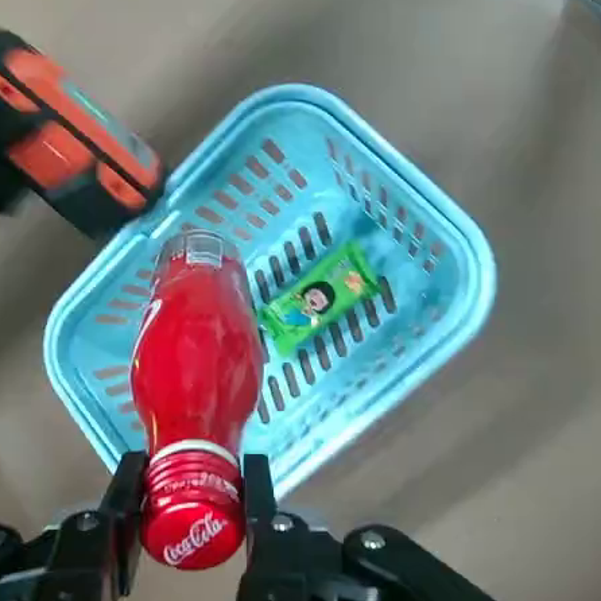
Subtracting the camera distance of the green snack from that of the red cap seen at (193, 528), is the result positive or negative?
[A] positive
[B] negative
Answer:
B
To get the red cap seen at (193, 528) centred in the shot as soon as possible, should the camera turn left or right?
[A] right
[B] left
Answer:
B
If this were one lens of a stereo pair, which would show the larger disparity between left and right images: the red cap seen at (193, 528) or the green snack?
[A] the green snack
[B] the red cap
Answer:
B
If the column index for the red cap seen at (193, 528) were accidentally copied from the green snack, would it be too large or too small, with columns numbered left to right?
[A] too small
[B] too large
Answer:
B
